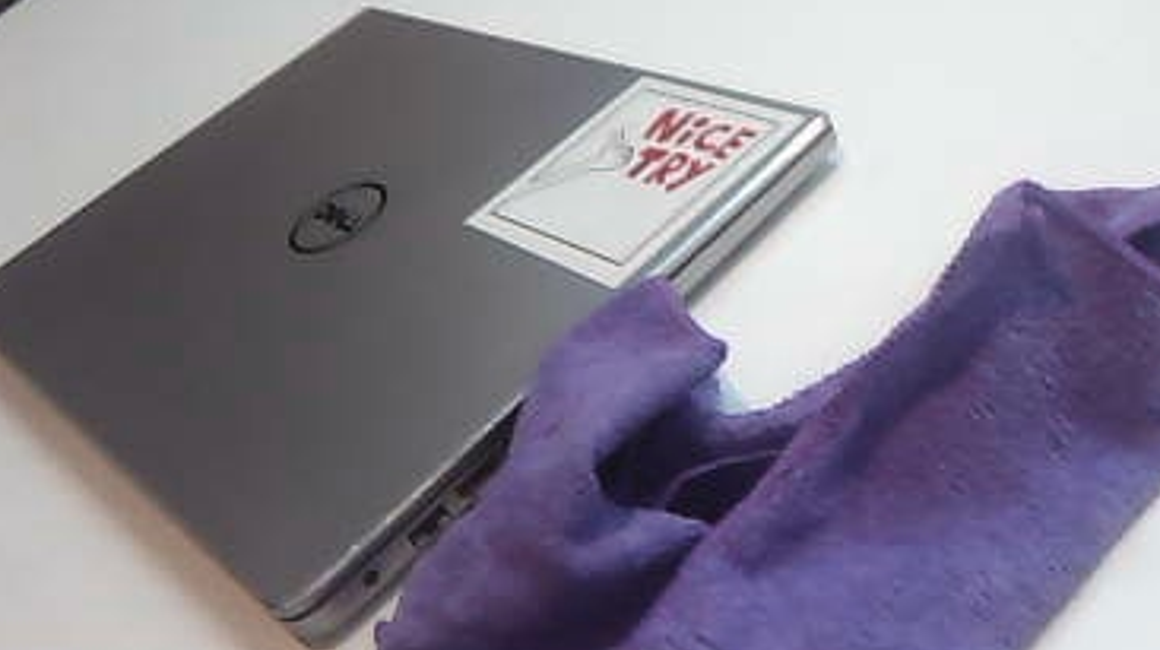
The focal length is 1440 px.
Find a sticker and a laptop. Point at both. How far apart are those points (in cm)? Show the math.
Sticker: pixel (597, 207), depth ~ 48.1 cm
Laptop: pixel (302, 318), depth ~ 49.6 cm
Gap across the image ~ 10.9 cm
Depth gap = 49.6 - 48.1 = 1.5 cm
Straight-line distance = sqrt(gap across the image**2 + depth gap**2) = sqrt(10.9**2 + 1.5**2) = 11.0 cm
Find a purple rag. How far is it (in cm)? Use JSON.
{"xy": [809, 578], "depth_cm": 32.6}
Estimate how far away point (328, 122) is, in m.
0.616
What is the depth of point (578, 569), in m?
0.322
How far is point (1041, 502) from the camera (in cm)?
32.9
